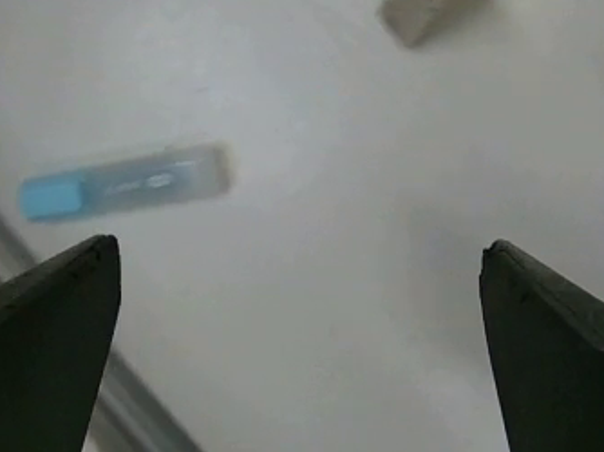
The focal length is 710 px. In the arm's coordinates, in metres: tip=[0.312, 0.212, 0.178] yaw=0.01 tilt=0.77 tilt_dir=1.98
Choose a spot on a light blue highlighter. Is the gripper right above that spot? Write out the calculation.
Light blue highlighter: at (174, 176)
Spot straight below the gripper: (451, 147)
Gap right in the picture: about -0.128 m
Gap up in the picture: about -0.019 m
Picture right, in the arm's axes = (cos(yaw), sin(yaw)) = (cos(0.01), sin(0.01)) = (1.000, 0.010)
Picture up, in the arm's axes = (-sin(yaw), cos(yaw)) = (-0.010, 1.000)
Move = gap right * picture right + gap up * picture up = -0.128 * (1.000, 0.010) + (-0.019) * (-0.010, 1.000) = (-0.128, -0.020) m
Target = tip + move = (0.312, 0.212) + (-0.128, -0.020) = (0.184, 0.192) m
Length of the move = sqrt((-0.128)^2 + (-0.020)^2) = 0.130 m
Lined up (within 0.02 m)? 0.130 >= 0.02, so no
